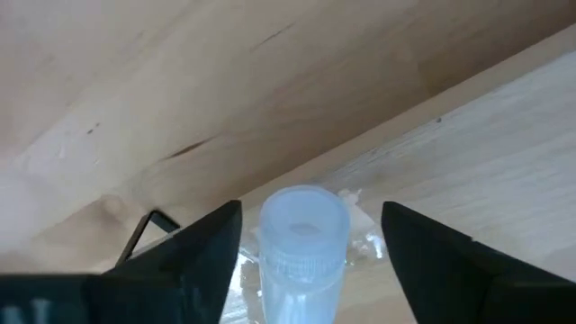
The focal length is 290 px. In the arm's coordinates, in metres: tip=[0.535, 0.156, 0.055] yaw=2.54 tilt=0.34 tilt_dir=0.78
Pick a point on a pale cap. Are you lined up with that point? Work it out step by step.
Pale cap: pixel (302, 247)
Spot straight below the gripper: (315, 211)
Gap right in the image ≈ -0.004 m
Gap up in the image ≈ -0.001 m
Image right, in the arm's axes = (cos(yaw), sin(yaw)) = (cos(2.54), sin(2.54)) = (-0.824, 0.566)
Image up, in the arm's axes = (-sin(yaw), cos(yaw)) = (-0.566, -0.824)
Move = gap right × image right + gap up × image up = -0.004 × (-0.824, 0.566) + (-0.001) × (-0.566, -0.824) = (0.004, -0.001) m
Target = tip + move = (0.535, 0.156) + (0.004, -0.001) = (0.539, 0.155) m
Length of the move = √(0.004² + (-0.001)²) = 0.004 m
Lined up (within 0.02 m)? 0.004 < 0.02, so yes
